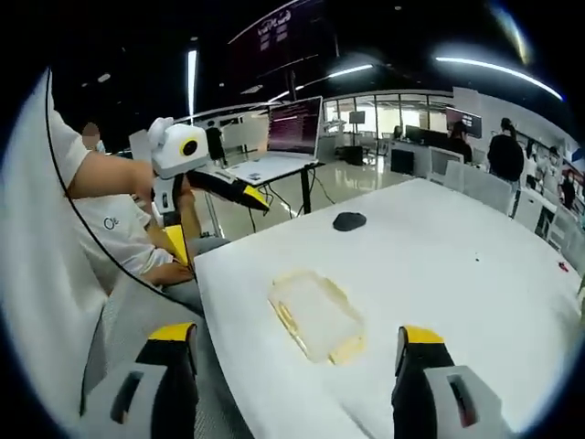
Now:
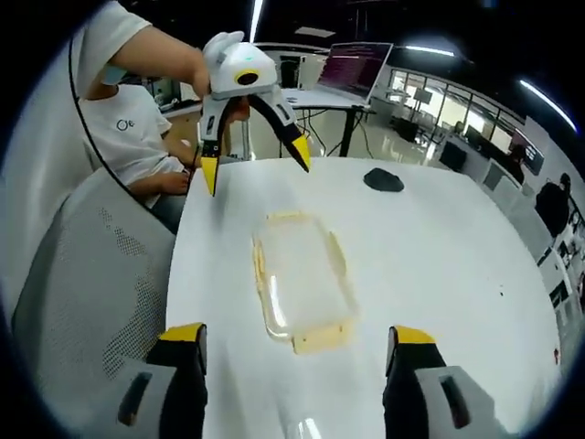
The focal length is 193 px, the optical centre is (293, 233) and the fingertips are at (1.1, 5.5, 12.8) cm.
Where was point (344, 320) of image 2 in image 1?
[359, 332]
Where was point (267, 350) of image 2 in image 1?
[314, 370]
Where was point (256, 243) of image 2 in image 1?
[275, 305]
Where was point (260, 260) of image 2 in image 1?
[286, 314]
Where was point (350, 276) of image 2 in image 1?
[351, 302]
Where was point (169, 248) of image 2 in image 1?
[204, 329]
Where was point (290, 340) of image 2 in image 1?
[327, 358]
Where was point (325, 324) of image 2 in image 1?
[347, 339]
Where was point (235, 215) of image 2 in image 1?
[247, 290]
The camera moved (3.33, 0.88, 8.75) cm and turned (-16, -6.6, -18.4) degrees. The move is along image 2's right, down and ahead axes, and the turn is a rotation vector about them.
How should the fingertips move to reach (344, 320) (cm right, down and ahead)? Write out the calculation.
In image 1: (359, 332)
Lens distortion: too large to triangulate
Depth ≈ 20.0 cm
Right of the camera ≈ 5.8 cm
Down from the camera ≈ 10.0 cm
Offset = (right, down, depth) - fingertips = (5.8, 10.0, 20.0) - (1.1, 5.5, 12.8) = (4.7, 4.5, 7.2) cm
Between the fingers? no
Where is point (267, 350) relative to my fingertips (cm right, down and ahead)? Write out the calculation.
In image 1: (314, 370)
Lens distortion: too large to triangulate
Depth ≈ 17.3 cm
Right of the camera ≈ -2.7 cm
Down from the camera ≈ 12.2 cm
Offset = (right, down, depth) - fingertips = (-2.7, 12.2, 17.3) - (1.1, 5.5, 12.8) = (-3.8, 6.7, 4.5) cm
Between the fingers? no
